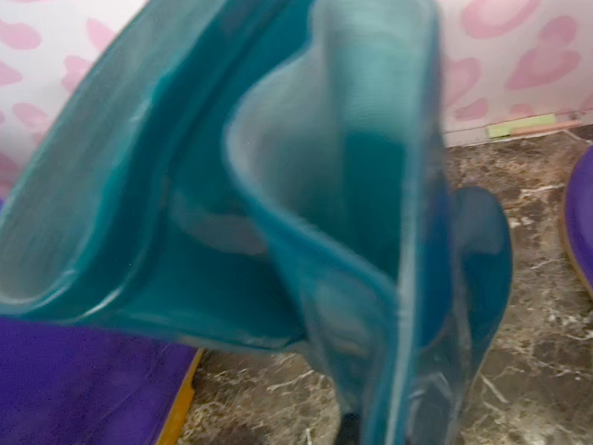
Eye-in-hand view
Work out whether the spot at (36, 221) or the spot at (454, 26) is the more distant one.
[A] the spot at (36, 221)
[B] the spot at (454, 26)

B

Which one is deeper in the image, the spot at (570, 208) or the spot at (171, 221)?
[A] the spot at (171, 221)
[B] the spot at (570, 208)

B

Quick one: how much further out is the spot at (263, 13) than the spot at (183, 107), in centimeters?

2.0 centimeters

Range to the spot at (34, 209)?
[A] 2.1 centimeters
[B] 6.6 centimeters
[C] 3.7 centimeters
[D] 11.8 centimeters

D

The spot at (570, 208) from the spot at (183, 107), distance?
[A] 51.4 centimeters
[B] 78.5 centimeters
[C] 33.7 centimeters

C

